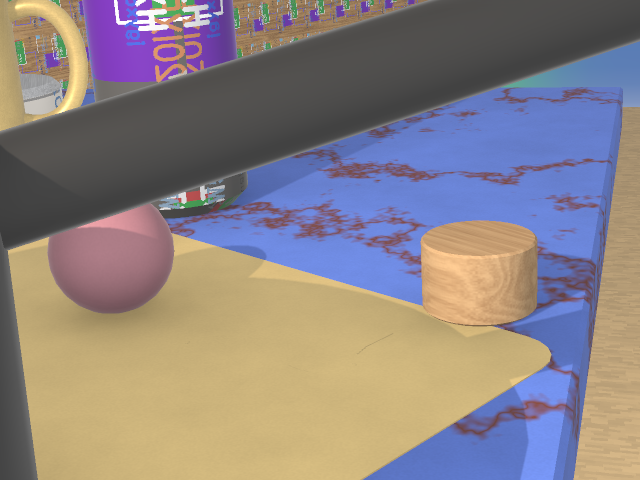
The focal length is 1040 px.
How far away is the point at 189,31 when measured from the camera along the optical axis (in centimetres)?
43.9

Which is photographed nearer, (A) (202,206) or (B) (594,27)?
(B) (594,27)

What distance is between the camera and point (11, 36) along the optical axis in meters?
0.546

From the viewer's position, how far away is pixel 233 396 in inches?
11.66

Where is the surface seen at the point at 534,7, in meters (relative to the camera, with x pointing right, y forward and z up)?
(0.044, 0.212, 0.047)

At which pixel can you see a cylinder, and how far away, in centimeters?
(479, 272), 32.6 centimeters

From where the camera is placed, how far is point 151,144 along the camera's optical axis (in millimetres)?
194

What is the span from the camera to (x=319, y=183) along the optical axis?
0.510 m

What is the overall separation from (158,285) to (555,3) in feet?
0.608

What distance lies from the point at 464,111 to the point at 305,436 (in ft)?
1.358

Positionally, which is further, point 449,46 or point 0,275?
point 449,46

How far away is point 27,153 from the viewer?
0.190 metres

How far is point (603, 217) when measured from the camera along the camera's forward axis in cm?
44.1

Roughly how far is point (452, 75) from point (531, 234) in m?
0.143

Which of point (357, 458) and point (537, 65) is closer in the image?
point (537, 65)

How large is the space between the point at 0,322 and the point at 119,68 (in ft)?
0.900

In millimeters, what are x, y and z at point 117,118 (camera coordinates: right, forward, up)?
(-38, 194, 23)

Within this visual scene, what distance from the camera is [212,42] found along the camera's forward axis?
1.468ft
